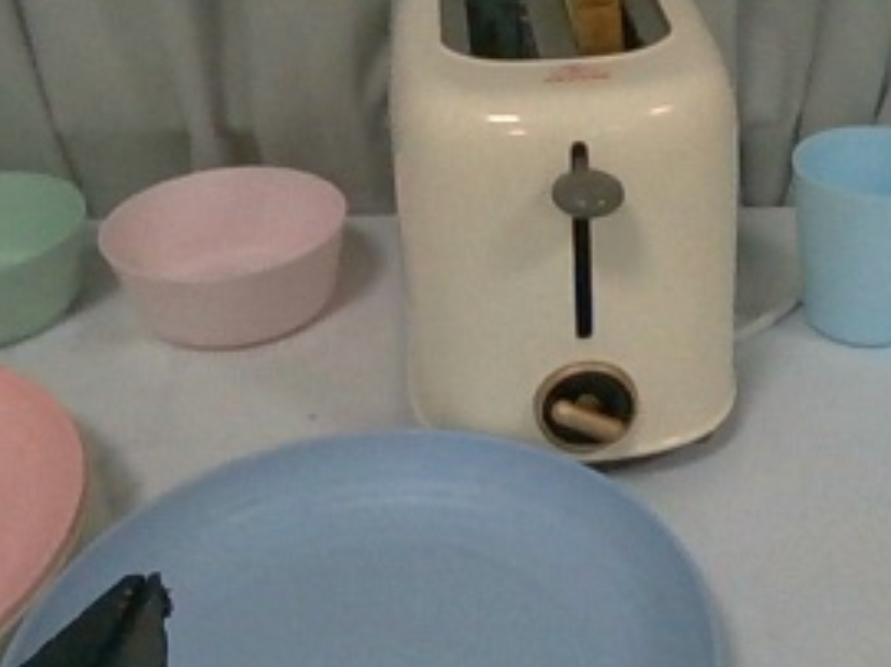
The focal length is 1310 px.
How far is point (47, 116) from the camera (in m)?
0.685
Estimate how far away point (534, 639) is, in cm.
44.5
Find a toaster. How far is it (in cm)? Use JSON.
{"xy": [567, 182], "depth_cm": 45.0}
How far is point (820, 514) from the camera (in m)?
0.510
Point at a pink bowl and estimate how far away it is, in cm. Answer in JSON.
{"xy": [254, 274], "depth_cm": 59.2}
